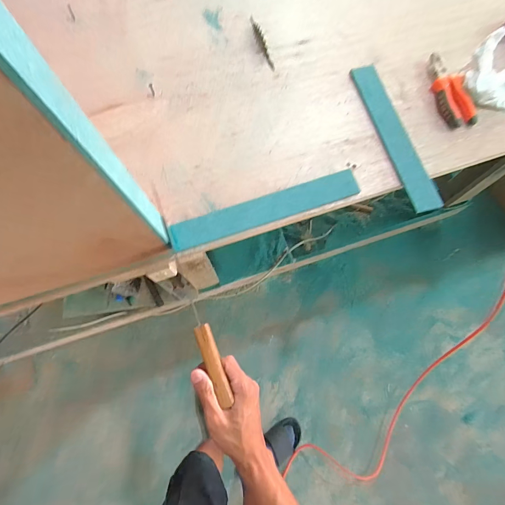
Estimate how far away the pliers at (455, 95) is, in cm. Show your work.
Opposite edges: (435, 53), (463, 125)
Real size parallel to the image plane: about 15.8 cm
Apparent size = sqrt((463 - 435)^2 + (125 - 53)^2) = 77 px
Focal length: about 310 px
Distance = focal length * real size / apparent size = 310 * 15.8 / 77 = 63.6 cm
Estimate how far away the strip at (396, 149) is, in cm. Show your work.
Opposite edges: (359, 67), (431, 211)
Real size parallel to the image plane: about 31.5 cm
Apparent size = sqrt((431 - 359)^2 + (211 - 67)^2) = 161 px
Distance = focal length * real size / apparent size = 310 * 31.5 / 161 = 60.7 cm
